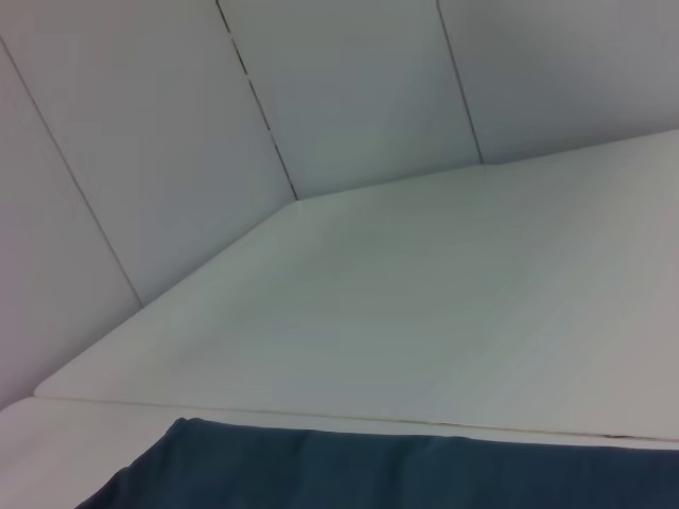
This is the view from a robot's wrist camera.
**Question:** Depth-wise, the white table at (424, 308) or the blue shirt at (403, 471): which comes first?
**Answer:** The blue shirt

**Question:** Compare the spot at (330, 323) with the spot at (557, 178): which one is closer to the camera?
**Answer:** The spot at (330, 323)

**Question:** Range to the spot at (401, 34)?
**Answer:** About 99.9 cm

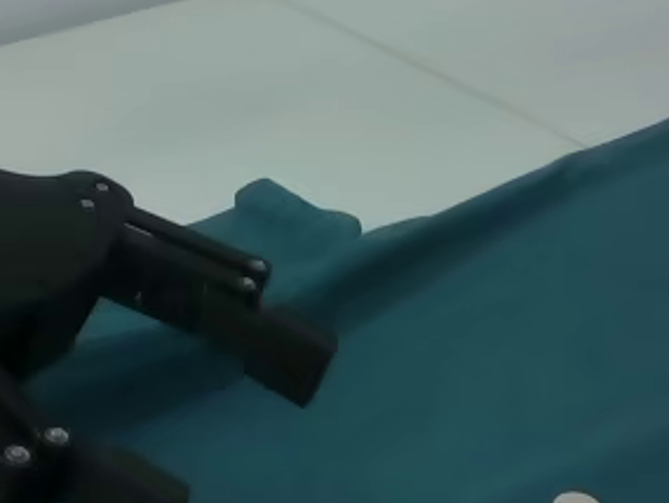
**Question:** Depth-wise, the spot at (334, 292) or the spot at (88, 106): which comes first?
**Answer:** The spot at (334, 292)

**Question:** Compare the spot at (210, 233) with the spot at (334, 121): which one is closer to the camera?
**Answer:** The spot at (210, 233)

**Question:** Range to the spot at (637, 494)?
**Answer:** About 41.6 cm

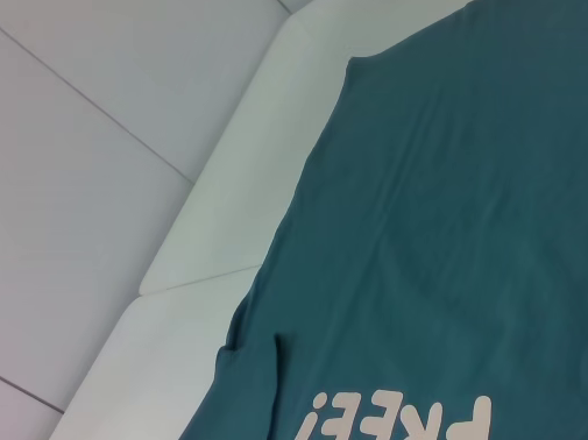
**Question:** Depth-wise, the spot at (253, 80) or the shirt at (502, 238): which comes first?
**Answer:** The shirt at (502, 238)

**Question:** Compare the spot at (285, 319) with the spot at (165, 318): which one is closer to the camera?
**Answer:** The spot at (285, 319)

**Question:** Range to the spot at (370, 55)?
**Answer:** About 89.9 cm

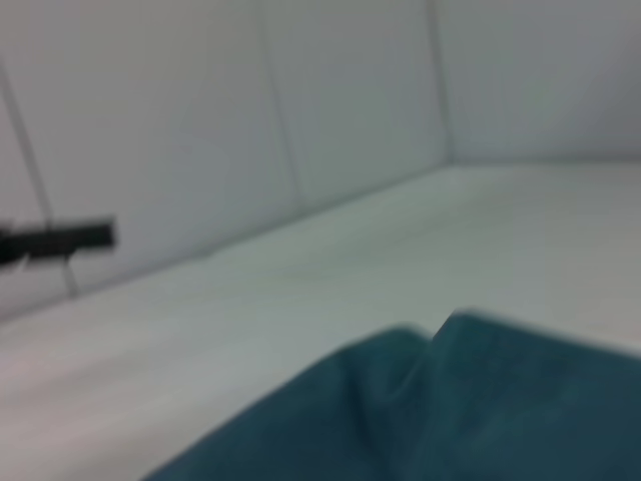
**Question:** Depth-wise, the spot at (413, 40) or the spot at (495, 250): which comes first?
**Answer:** The spot at (495, 250)

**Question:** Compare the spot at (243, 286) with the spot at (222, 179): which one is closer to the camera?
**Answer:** The spot at (243, 286)

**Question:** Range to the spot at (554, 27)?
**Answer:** About 103.9 cm

